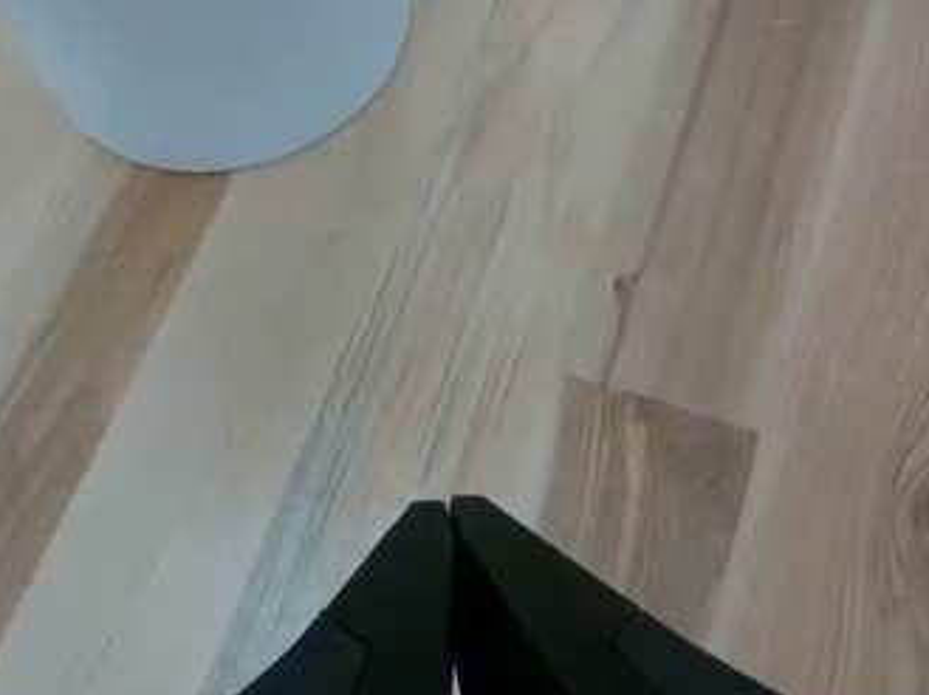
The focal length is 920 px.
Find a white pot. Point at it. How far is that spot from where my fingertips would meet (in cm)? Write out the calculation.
Where the fingertips would meet: at (444, 540), depth ~ 11.0 cm
White pot: at (201, 4), depth ~ 17.7 cm
Forward = object depth - fingertip depth = 17.7 - 11.0 = 6.7 cm
Right of the fingertips ~ -4.1 cm
Down from the fingertips ~ -9.2 cm
Distance = sqrt(forward**2 + right**2 + down**2) = sqrt(6.7**2 + (-4.1)**2 + (-9.2)**2) = 12.1 cm
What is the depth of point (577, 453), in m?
0.19
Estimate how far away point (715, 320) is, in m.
0.19
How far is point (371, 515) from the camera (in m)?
0.19
